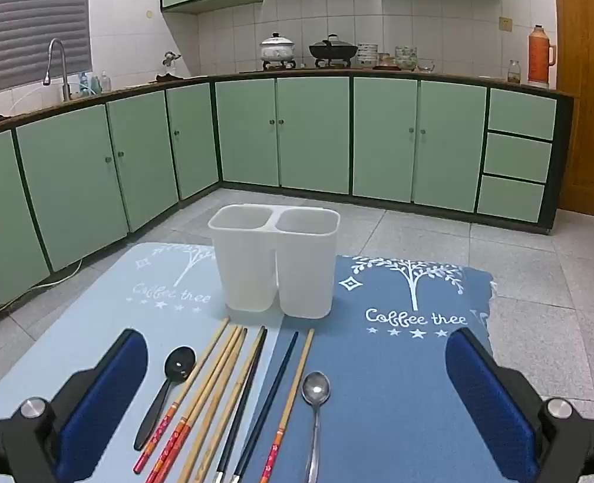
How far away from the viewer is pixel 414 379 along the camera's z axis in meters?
0.35

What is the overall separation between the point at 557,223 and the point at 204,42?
3004mm

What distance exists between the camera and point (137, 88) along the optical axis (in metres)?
1.66

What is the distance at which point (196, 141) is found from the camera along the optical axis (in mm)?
2199

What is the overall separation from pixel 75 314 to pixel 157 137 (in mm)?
1626

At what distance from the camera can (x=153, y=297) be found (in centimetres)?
49.8

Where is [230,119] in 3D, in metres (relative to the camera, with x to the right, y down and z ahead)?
(-0.442, -0.804, 2.266)

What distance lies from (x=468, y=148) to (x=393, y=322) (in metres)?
1.60

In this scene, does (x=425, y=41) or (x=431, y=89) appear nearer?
(x=431, y=89)

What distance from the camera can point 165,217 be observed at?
208.3cm

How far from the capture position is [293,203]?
2210mm

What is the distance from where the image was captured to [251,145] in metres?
2.29

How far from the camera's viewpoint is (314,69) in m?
1.90

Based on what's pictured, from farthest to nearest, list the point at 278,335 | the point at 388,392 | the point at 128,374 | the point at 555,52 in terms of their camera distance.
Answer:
1. the point at 555,52
2. the point at 278,335
3. the point at 388,392
4. the point at 128,374

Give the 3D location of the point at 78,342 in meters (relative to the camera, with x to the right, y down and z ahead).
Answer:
(-0.292, 0.136, 0.405)

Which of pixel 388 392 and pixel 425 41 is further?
pixel 425 41

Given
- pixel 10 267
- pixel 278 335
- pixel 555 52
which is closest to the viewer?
pixel 278 335

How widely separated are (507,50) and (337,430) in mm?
2407

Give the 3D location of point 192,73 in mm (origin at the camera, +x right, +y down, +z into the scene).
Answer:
(-874, -1402, 2708)

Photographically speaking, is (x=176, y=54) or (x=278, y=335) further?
(x=176, y=54)

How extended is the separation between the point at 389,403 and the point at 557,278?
149.7cm

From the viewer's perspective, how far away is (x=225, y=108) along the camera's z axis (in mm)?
2246

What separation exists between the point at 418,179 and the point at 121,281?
172.8 cm
